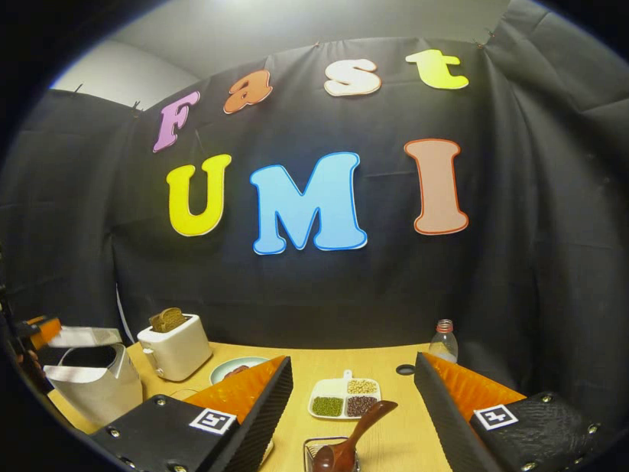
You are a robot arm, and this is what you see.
Prompt: How far from the camera would you say the spot at pixel column 238, row 262 is? (in cm) Just the number.
Response: 77.9

Prompt: From this vantage point, how far off is the spot at pixel column 312, row 369? (in cm) Just the number.
Response: 59.0

Prompt: What is the distance between the camera and the spot at pixel column 297, row 237? (in cm) Just the number.
Response: 71.2

